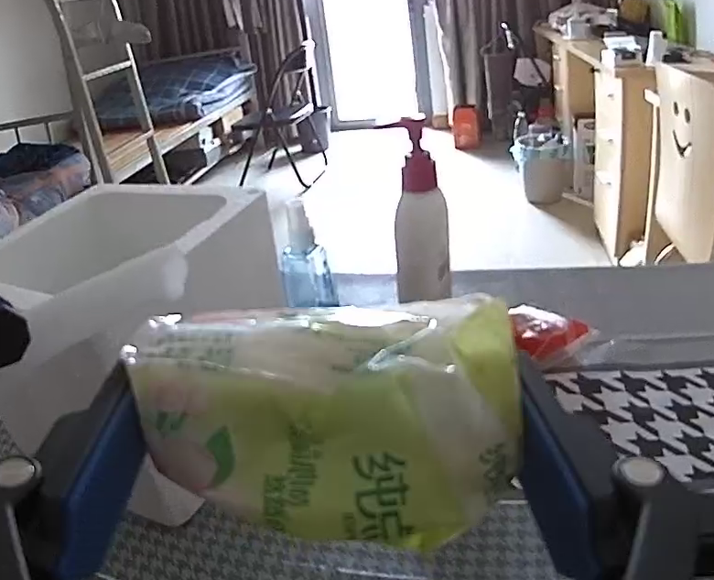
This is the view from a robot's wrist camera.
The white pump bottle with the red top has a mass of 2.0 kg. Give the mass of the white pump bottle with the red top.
2.0 kg
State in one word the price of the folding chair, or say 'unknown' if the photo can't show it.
Unknown
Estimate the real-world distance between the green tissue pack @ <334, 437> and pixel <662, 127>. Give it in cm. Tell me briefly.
Approximately 138.8 centimeters.
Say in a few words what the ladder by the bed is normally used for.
Climbing to an upper bunk
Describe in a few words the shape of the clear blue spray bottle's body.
Upright, with a narrower top
